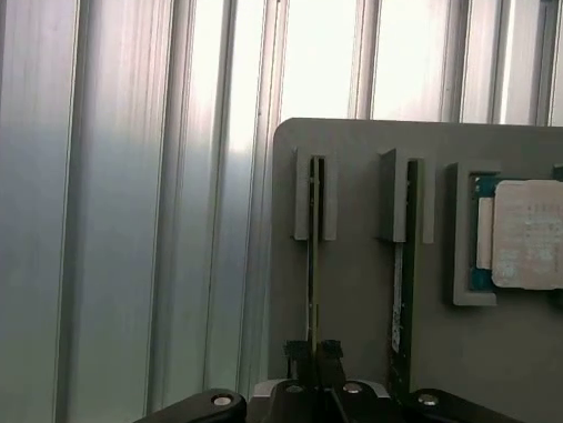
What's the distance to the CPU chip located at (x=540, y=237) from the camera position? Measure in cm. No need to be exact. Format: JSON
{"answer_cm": 17}
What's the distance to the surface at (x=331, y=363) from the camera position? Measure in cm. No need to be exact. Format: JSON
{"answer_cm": 13}
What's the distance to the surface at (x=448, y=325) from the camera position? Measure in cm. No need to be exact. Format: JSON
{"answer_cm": 18}
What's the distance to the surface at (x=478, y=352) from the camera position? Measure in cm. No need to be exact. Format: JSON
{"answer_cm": 18}
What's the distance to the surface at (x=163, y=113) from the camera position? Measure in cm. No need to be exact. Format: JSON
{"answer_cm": 19}
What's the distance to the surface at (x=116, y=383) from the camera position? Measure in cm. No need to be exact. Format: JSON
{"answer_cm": 19}
